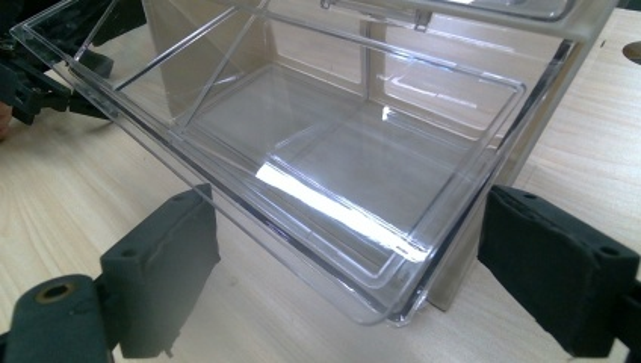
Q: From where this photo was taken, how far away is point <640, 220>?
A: approx. 18.7 centimeters
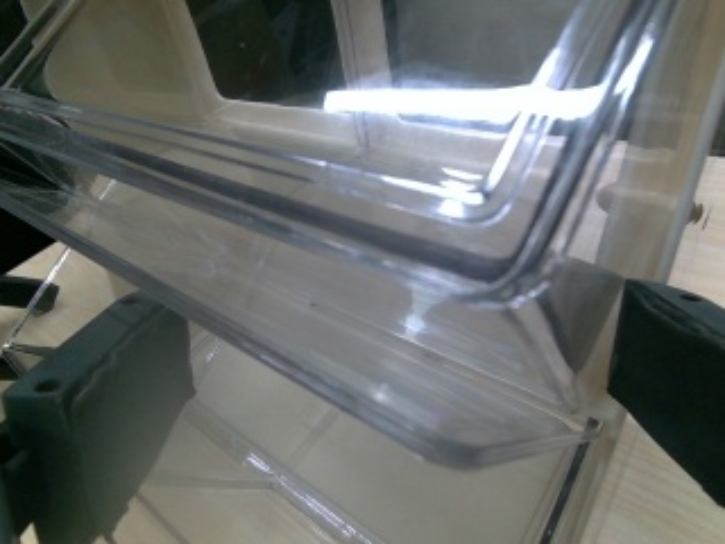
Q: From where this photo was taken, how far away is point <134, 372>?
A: approx. 7.4 centimeters
